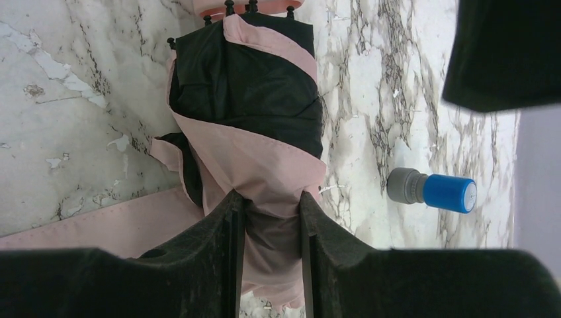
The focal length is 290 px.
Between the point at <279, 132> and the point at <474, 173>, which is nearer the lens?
point at <279, 132>
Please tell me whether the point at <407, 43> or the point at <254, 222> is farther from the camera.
point at <407, 43>
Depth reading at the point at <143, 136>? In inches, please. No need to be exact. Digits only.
6
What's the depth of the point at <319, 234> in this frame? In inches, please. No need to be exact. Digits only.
3
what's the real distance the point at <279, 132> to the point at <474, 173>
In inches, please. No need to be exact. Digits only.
14
